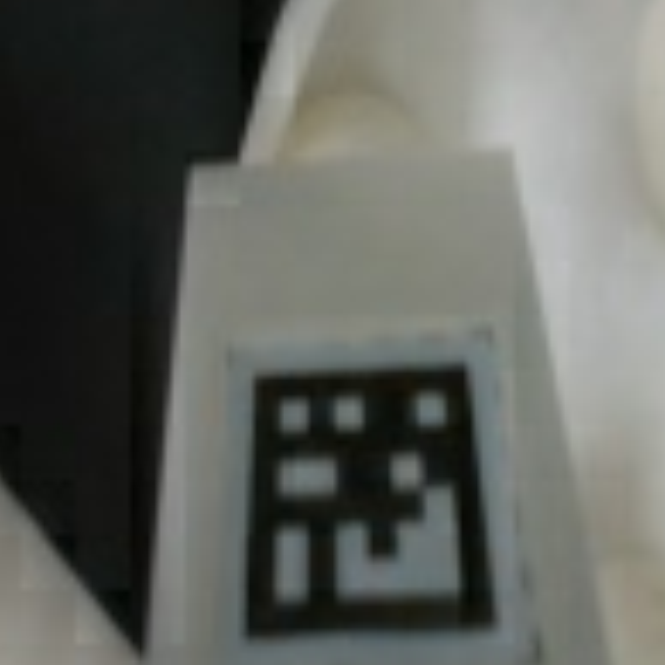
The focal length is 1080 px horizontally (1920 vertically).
Q: How far away does the spot at pixel column 401, row 85 sit from the point where this was shot?
(A) 7 cm
(B) 15 cm
(C) 3 cm
(D) 2 cm
A: (B)
Q: The spot at pixel column 661, row 558 is how far from the camera?
(A) 16 cm
(B) 27 cm
(C) 46 cm
A: (A)
Q: Between the spot at pixel column 44, row 181 and the spot at pixel column 305, row 30, which is at greater depth?
(A) the spot at pixel column 305, row 30
(B) the spot at pixel column 44, row 181
A: (B)
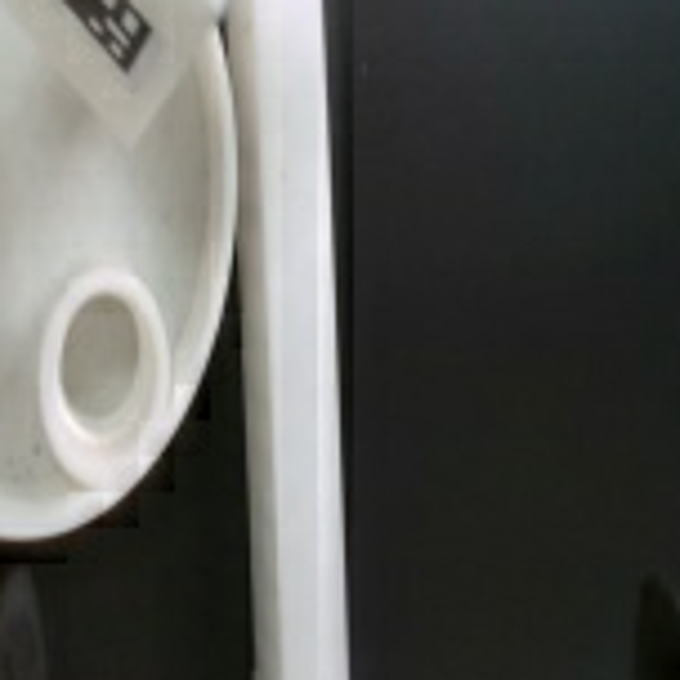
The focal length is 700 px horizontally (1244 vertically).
Q: How far away does the spot at pixel column 471, row 588 sit from the point where this was shot?
(A) 46 cm
(B) 27 cm
(C) 78 cm
(D) 133 cm
A: (B)
Q: The spot at pixel column 145, row 395 is how far from the camera?
(A) 19 cm
(B) 35 cm
A: (A)
Q: Between the spot at pixel column 655, row 288 and the spot at pixel column 324, row 471, which is at greater depth?
(A) the spot at pixel column 324, row 471
(B) the spot at pixel column 655, row 288
A: (B)
